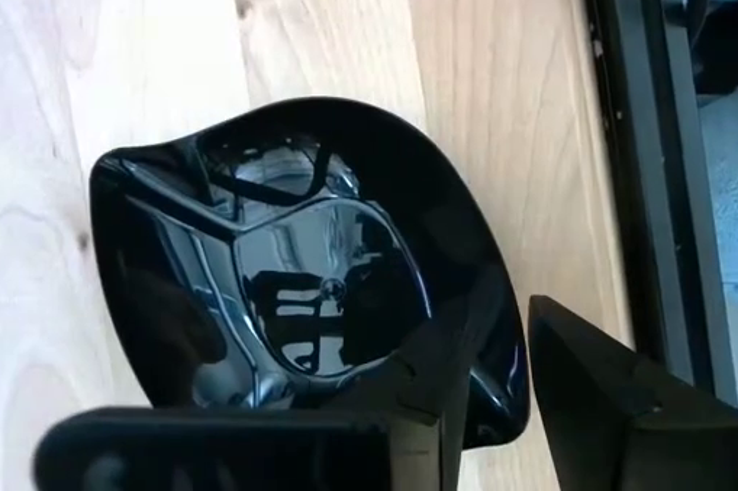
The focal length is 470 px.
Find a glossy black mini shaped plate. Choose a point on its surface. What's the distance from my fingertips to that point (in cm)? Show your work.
Where the fingertips would meet: pixel (483, 317), depth: about 11.0 cm
Glossy black mini shaped plate: pixel (293, 235), depth: about 11.1 cm
Ahead = object depth - fingertip depth = 11.1 - 11.0 = 0.1 cm
Right of the fingertips: about -4.5 cm
Down from the fingertips: about -1.9 cm
Distance = sqrt(ahead^2 + right^2 + down^2) = sqrt(0.1^2 + (-4.5)^2 + (-1.9)^2) = 4.9 cm
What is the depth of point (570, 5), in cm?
13.6
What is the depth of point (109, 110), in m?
0.13
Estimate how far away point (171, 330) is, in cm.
10.3
